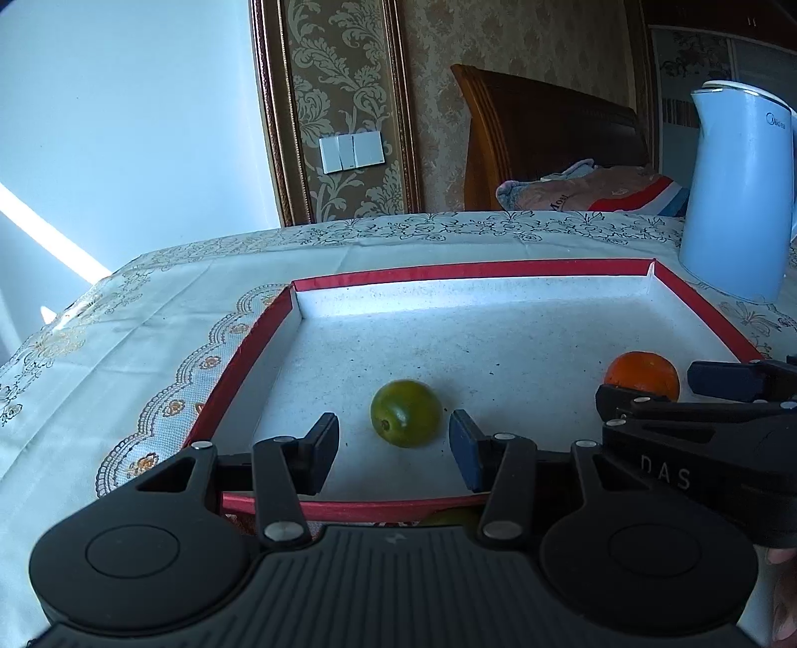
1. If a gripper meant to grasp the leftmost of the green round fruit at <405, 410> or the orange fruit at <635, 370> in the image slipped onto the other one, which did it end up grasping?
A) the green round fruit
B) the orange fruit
B)
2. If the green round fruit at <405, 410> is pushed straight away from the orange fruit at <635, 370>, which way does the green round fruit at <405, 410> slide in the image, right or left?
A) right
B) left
B)
